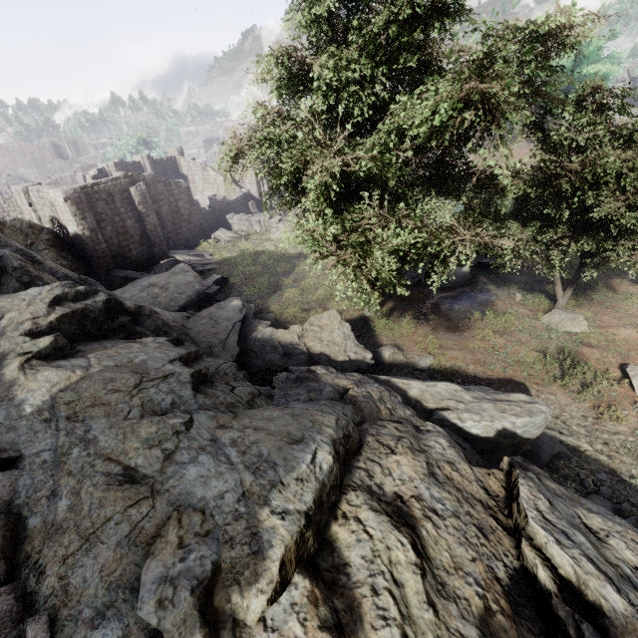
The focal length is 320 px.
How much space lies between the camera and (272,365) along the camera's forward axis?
40.3ft

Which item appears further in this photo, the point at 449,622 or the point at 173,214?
the point at 173,214

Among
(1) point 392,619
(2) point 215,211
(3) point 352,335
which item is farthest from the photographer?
(2) point 215,211

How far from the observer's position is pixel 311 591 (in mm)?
3287

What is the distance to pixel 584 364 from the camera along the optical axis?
12.0 meters

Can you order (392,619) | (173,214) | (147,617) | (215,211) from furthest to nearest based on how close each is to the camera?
1. (215,211)
2. (173,214)
3. (392,619)
4. (147,617)

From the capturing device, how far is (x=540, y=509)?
15.1 feet

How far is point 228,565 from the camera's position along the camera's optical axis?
3250 millimetres

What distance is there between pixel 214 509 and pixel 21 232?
78.5 feet

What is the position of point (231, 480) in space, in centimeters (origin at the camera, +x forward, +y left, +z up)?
(394, 108, -200)

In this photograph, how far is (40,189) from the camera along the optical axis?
2219 centimetres

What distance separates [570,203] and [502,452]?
8567 mm

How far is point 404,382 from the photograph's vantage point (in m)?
8.80

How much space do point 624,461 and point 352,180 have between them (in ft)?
35.7

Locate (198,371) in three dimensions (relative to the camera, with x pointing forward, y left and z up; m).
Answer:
(6.41, 2.41, -1.05)

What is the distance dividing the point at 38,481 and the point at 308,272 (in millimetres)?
19625

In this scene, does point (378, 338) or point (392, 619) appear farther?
point (378, 338)

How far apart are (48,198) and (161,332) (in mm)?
19473

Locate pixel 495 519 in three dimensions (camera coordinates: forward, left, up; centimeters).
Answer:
(488, -270, -307)

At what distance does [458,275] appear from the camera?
18.3 metres

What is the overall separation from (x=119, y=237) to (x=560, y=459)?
29795 mm

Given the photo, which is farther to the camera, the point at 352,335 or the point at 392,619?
the point at 352,335

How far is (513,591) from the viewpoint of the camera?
4035 millimetres
